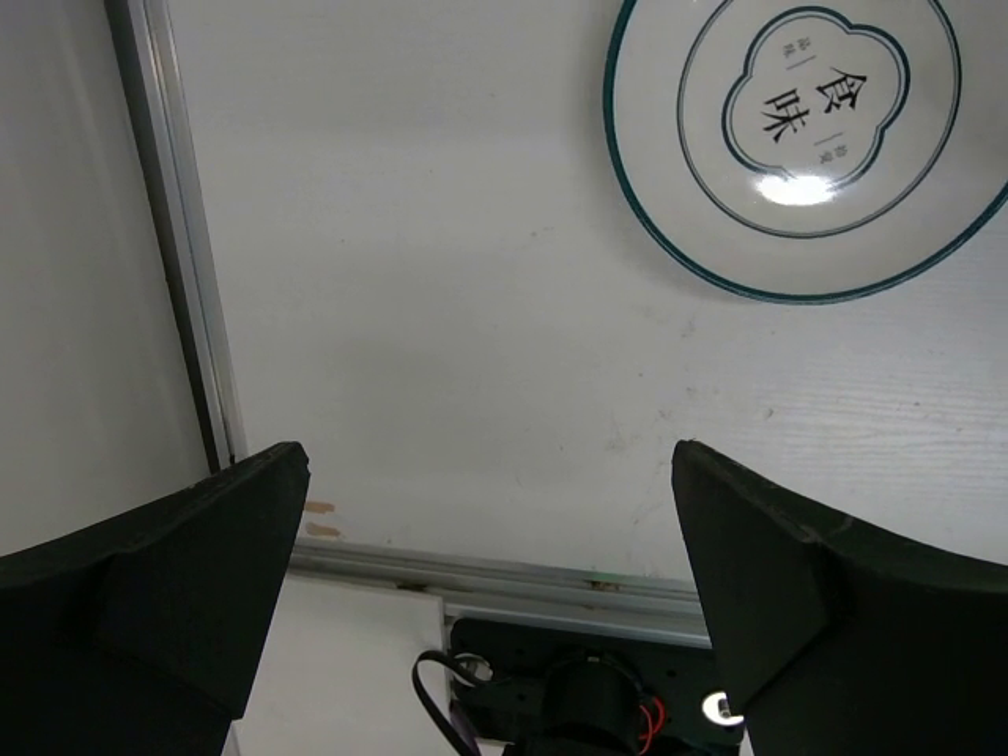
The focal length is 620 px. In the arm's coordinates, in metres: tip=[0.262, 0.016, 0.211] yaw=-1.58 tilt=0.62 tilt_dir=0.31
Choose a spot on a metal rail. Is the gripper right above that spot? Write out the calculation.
Metal rail: at (518, 569)
Spot straight below the gripper: (578, 307)
Offset right in the picture ≈ -0.035 m
Offset up in the picture ≈ -0.174 m
Picture right, in the arm's axes = (cos(yaw), sin(yaw)) = (cos(-1.58), sin(-1.58)) = (-0.009, -1.000)
Picture up, in the arm's axes = (-sin(yaw), cos(yaw)) = (1.000, -0.009)
Move = offset right × picture right + offset up × picture up = -0.035 × (-0.009, -1.000) + (-0.174) × (1.000, -0.009) = (-0.174, 0.037) m
Target = tip + move = (0.262, 0.016) + (-0.174, 0.037) = (0.088, 0.053) m
Distance to move = √((-0.174)² + 0.037²) = 0.178 m
Lined up (within 0.02 m)? 0.178 ≥ 0.02, so no
